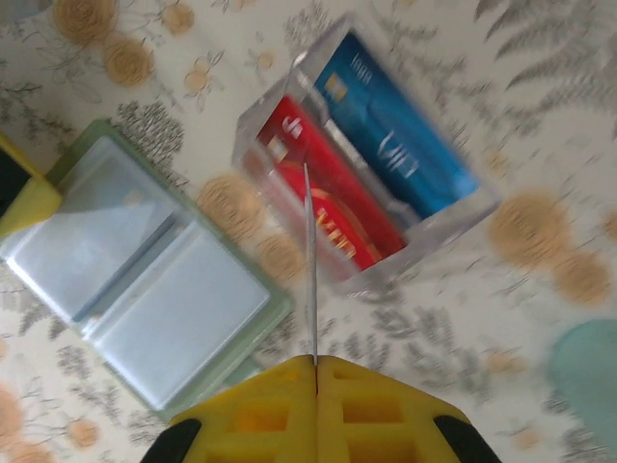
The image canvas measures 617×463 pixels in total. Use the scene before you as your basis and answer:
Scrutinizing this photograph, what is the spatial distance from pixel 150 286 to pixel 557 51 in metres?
0.270

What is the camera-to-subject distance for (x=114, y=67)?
222 millimetres

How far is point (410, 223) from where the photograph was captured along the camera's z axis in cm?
16.9

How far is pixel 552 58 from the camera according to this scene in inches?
8.41

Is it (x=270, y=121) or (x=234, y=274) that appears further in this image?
(x=234, y=274)

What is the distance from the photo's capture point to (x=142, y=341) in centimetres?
21.5

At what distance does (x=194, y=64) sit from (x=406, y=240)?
0.160m

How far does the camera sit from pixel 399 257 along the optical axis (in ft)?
0.581

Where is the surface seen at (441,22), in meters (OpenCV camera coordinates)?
(0.075, -0.120, 0.215)

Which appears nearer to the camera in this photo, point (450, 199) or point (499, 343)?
point (450, 199)

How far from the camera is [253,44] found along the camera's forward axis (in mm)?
219

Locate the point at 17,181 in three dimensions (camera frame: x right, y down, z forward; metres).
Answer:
(-0.138, -0.023, 0.175)

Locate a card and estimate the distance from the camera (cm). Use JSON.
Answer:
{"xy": [344, 226], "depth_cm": 18.6}

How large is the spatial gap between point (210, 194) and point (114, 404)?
14.0cm

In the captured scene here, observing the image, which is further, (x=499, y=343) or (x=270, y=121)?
(x=499, y=343)

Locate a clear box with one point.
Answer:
(453, 217)

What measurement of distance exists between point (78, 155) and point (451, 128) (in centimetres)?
21.9

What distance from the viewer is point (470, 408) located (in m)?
0.218

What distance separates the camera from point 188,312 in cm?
21.4
